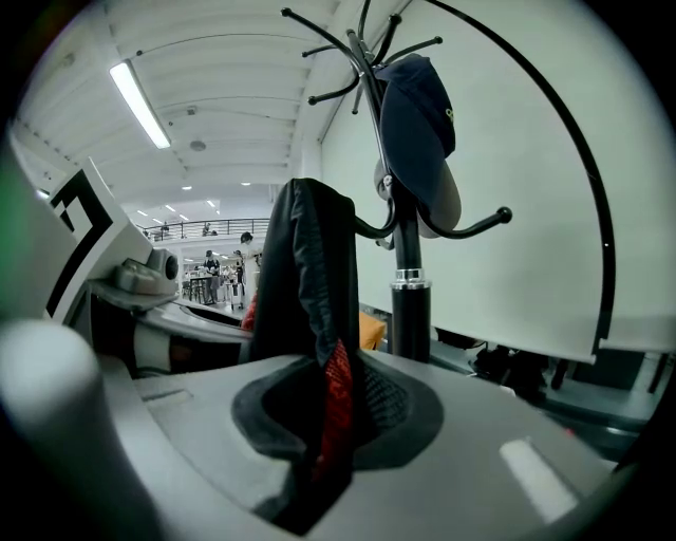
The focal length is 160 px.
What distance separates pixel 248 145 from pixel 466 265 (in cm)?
294.5

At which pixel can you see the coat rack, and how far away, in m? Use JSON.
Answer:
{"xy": [411, 312], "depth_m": 0.172}

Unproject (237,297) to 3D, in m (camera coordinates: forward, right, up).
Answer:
(3.196, -2.293, -0.635)

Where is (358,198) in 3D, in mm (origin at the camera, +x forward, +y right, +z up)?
(1014, 130, 478)

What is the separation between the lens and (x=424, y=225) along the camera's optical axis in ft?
0.63

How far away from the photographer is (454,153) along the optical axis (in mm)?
390

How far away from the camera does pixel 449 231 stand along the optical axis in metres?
0.17

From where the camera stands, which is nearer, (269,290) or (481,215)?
(269,290)

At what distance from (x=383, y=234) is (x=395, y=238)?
3.6cm

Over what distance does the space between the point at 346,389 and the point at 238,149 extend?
307.3cm

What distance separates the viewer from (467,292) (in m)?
0.42

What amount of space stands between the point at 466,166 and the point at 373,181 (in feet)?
1.81

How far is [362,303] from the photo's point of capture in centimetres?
105.7

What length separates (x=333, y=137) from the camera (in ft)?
4.41

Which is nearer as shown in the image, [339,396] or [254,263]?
[339,396]

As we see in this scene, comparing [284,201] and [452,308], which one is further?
[452,308]

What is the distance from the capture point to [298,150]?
6.303 feet

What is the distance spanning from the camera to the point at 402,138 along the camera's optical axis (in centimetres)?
11.9
